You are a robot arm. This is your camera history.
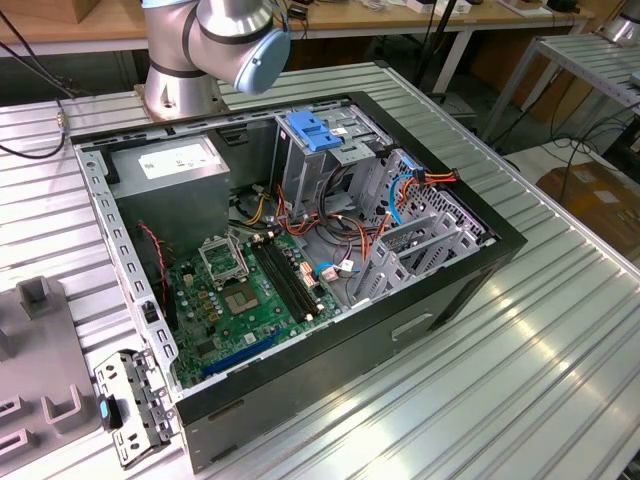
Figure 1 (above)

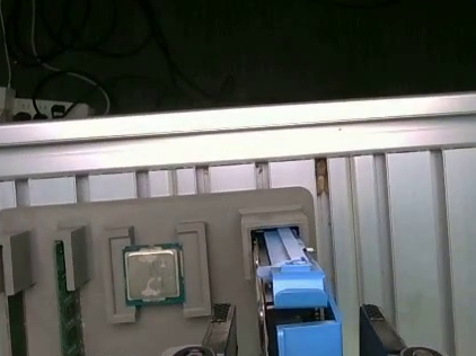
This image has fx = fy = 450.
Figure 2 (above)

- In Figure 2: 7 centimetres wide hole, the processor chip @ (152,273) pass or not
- yes
